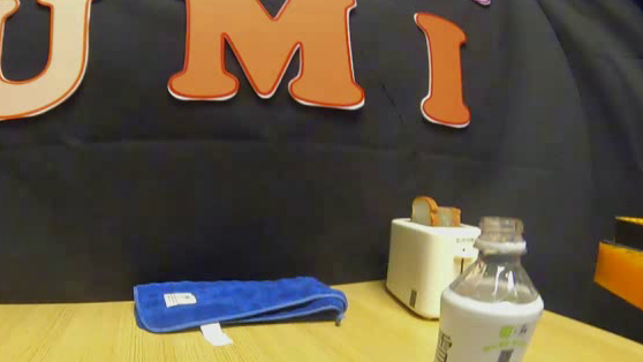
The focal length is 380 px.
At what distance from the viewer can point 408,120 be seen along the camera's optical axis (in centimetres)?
68.6

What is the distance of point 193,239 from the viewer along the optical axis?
0.55 meters

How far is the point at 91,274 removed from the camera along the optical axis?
0.48 meters

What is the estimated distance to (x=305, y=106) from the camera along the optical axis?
62.3cm

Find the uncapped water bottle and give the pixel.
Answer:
(478, 345)

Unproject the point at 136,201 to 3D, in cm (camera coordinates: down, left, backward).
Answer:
(3.0, 27.8, -50.8)

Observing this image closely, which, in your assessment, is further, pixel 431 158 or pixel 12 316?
pixel 431 158

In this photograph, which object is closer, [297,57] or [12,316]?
[12,316]

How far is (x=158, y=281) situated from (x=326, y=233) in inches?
12.19

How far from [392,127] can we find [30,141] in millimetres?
608

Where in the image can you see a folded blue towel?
(236, 302)

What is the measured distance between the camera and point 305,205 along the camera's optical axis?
0.64m

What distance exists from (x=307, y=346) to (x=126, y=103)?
471mm

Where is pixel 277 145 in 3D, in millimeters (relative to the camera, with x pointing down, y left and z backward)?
(-65, 70, -606)

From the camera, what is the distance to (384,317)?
536 mm

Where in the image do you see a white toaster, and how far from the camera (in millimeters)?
(428, 262), 550 millimeters

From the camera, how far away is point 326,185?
64.5 centimetres

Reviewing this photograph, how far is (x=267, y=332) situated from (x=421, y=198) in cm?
36.5

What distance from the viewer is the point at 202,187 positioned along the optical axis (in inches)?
21.81
